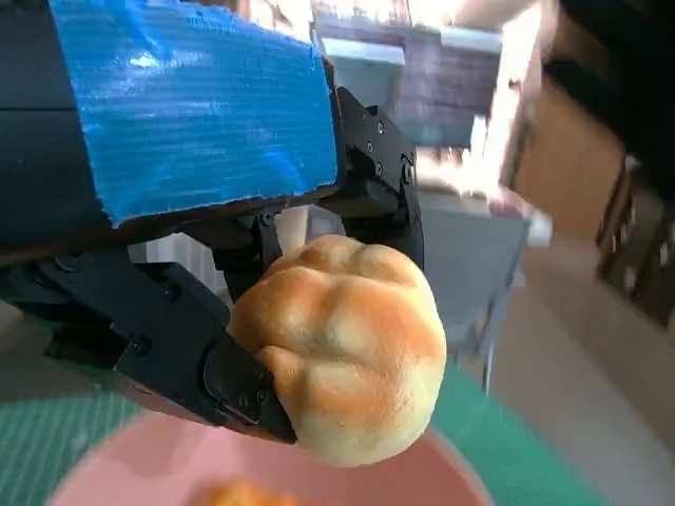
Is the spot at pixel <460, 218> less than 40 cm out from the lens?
no

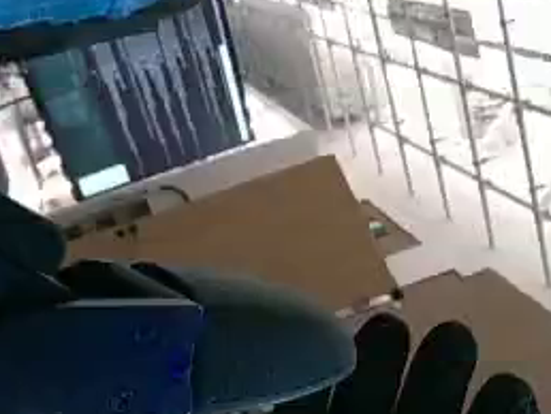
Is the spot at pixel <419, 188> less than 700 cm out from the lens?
yes

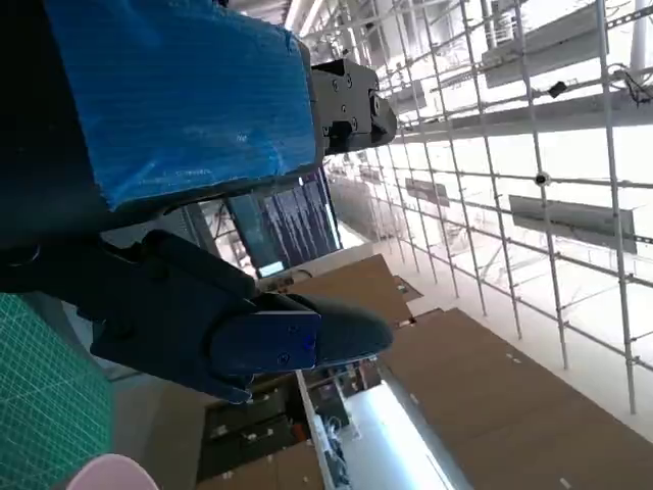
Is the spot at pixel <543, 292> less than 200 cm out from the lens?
no

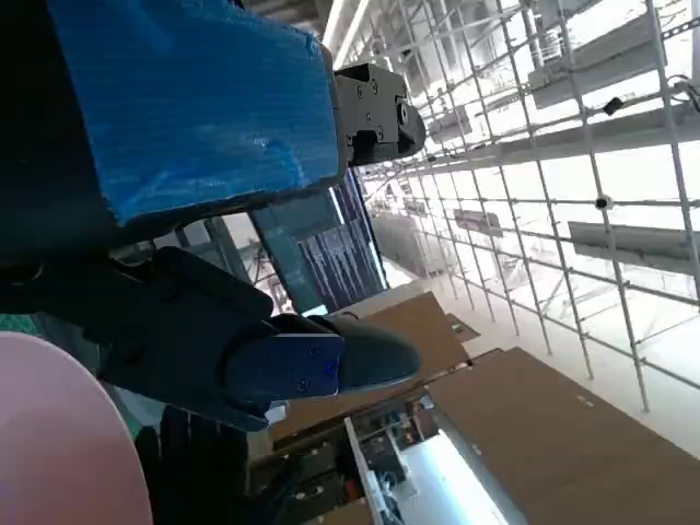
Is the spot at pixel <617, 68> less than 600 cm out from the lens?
yes

